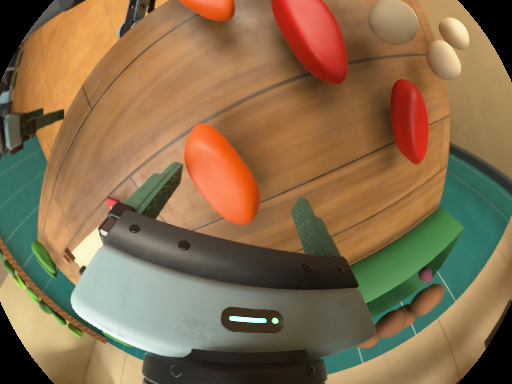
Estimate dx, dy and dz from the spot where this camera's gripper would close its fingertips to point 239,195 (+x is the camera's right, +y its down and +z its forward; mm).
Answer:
(-1, 5, 2)

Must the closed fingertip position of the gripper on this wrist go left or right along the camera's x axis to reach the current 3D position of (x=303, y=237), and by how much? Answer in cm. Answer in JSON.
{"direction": "right", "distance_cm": 5.2}

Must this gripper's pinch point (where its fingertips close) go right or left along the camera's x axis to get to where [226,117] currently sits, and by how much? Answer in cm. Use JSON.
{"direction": "left", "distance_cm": 1.9}

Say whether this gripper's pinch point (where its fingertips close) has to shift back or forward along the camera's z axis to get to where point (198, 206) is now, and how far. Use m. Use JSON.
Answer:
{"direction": "forward", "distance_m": 0.082}

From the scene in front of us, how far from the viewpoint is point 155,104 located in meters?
0.16

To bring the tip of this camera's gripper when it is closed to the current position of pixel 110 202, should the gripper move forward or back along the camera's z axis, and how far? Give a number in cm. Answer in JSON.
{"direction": "forward", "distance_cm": 6.2}

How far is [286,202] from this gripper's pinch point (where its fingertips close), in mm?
104

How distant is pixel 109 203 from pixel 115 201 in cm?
1.9

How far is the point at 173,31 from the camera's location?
114 mm

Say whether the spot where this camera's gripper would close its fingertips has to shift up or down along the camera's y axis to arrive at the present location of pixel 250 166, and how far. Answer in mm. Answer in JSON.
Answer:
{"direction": "up", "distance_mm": 30}

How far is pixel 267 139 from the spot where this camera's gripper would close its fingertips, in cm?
7.7

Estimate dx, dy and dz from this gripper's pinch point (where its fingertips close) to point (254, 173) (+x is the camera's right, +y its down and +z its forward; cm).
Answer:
(1.2, -2.1, 6.0)

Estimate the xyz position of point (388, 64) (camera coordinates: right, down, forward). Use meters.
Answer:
(0.186, -0.179, 0.133)

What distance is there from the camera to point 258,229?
10.23 inches

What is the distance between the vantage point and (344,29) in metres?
0.12

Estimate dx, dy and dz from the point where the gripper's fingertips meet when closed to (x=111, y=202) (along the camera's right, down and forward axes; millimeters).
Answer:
(-236, 20, 63)

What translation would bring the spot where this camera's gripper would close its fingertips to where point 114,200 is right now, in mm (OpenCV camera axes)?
(-228, 17, 63)

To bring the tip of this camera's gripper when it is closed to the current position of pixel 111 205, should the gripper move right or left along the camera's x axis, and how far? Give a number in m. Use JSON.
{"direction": "left", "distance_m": 0.240}
